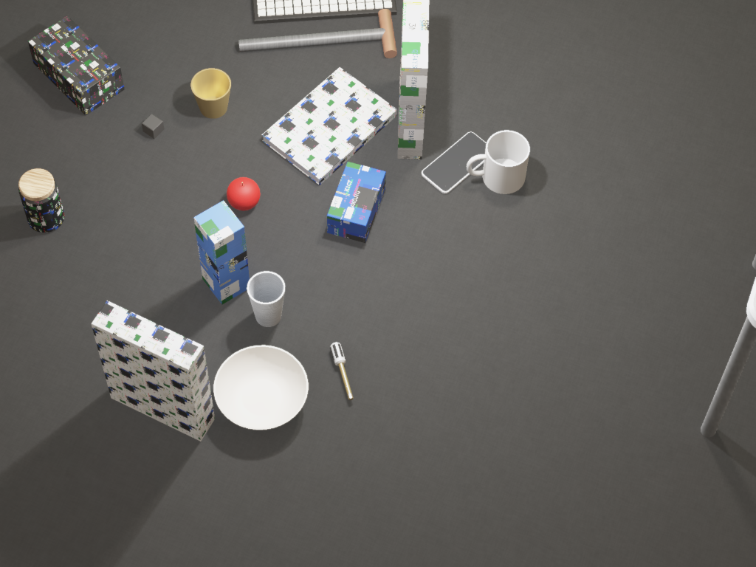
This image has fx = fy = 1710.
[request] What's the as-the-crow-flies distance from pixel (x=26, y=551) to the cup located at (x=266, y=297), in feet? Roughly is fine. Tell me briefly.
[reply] About 2 ft apart.
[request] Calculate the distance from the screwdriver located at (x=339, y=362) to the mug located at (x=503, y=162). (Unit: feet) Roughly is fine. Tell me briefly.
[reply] About 2 ft, straight-line.
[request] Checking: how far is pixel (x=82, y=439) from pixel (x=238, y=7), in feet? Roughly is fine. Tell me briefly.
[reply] Around 3 ft, point to point.
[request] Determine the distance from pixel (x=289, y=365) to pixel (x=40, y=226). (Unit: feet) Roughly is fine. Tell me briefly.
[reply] Somewhere around 2 ft.
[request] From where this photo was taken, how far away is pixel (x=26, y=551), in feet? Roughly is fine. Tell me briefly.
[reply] Close to 10 ft.
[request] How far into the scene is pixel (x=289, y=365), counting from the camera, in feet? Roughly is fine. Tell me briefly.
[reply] About 10 ft.
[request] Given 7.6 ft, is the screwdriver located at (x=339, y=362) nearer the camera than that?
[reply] No
